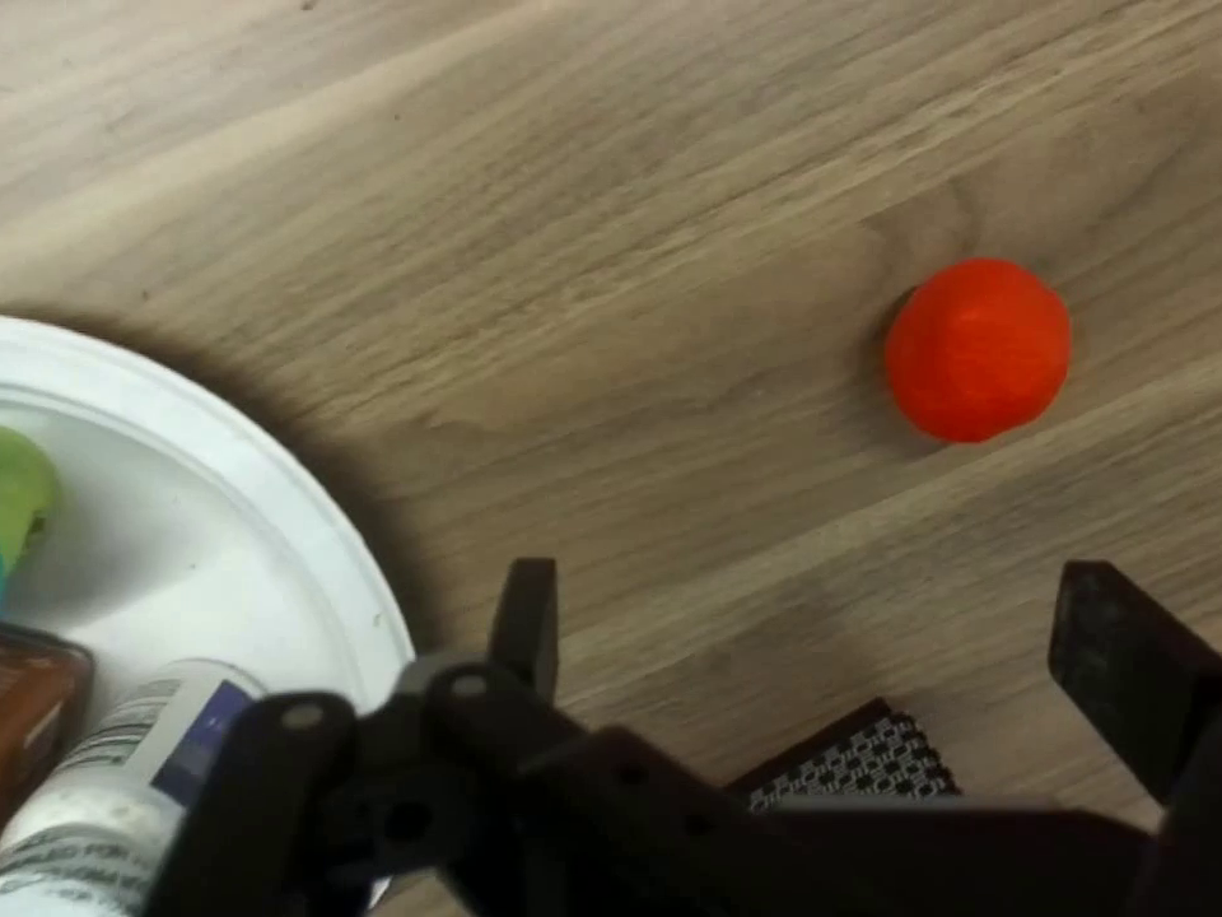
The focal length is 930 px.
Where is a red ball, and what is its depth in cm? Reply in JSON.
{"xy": [976, 348], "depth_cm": 21.6}
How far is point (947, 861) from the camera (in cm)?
8.9
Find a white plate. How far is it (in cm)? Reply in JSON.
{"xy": [201, 558], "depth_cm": 25.7}
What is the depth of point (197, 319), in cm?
24.0
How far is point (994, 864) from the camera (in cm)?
8.8
